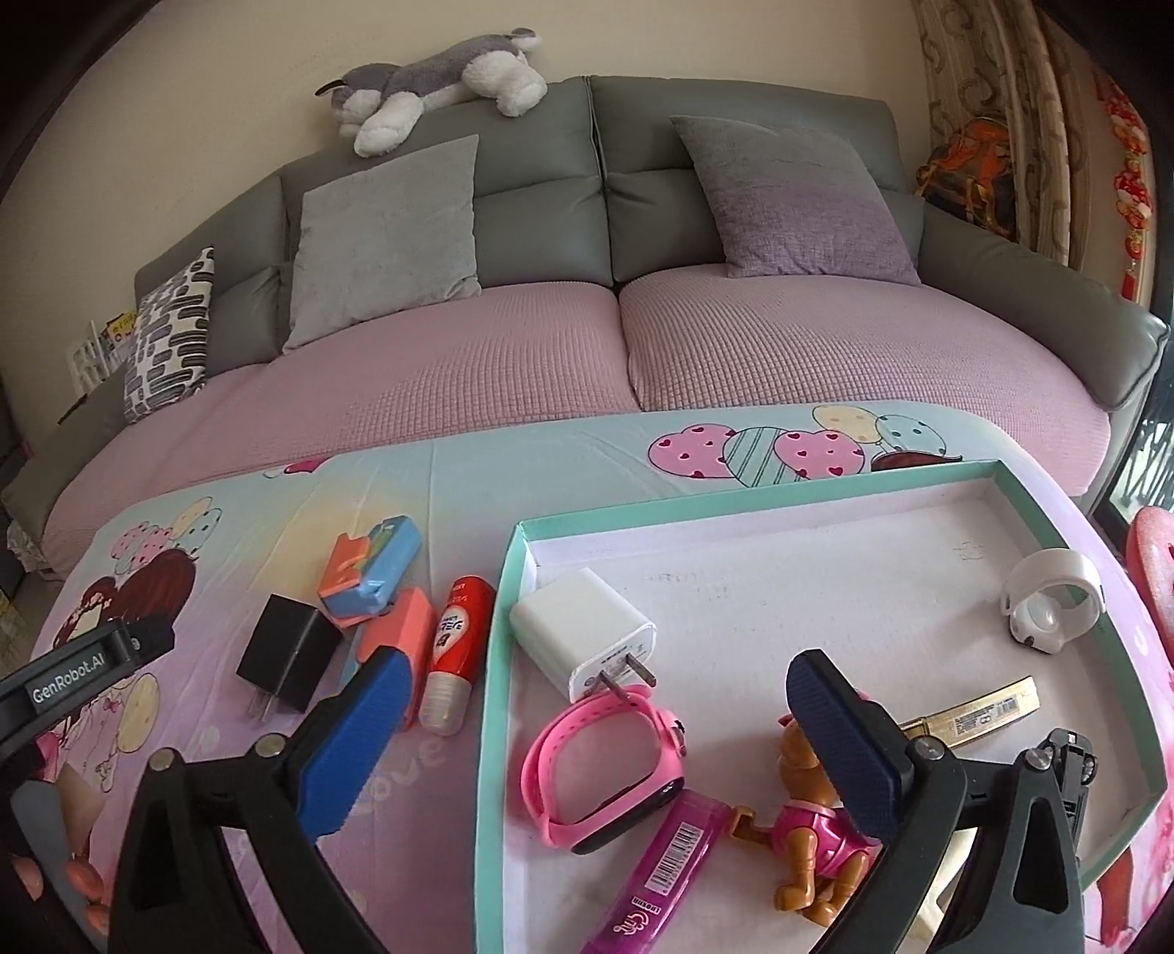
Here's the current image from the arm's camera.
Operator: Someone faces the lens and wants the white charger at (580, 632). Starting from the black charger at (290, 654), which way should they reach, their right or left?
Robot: Left.
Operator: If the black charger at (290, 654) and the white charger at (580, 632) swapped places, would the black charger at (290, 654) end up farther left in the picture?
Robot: No.
